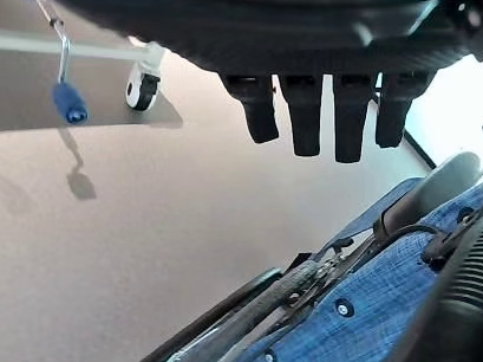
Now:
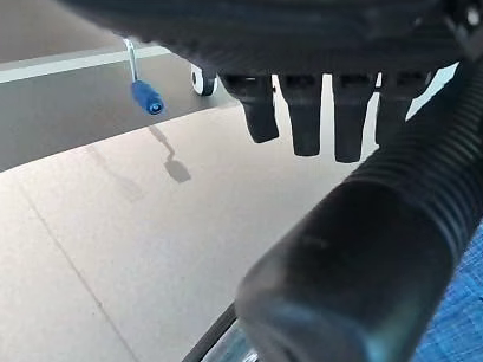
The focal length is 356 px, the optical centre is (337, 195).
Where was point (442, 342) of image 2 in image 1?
out of view
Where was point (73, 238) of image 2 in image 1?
out of view
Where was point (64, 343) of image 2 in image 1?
out of view
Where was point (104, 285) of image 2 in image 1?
out of view
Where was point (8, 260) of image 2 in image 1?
out of view
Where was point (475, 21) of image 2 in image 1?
on the gripper
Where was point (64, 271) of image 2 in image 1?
out of view
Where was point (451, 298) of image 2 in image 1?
out of view
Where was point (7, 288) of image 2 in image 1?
out of view
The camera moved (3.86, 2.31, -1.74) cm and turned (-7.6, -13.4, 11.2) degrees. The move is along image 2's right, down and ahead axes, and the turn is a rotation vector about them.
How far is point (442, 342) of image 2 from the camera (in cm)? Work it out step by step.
In image 1: out of view, so can't triangulate
Estimated depth ≈ 32.7 cm
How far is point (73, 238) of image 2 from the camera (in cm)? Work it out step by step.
In image 1: out of view, so can't triangulate
Estimated depth ≈ 71.1 cm
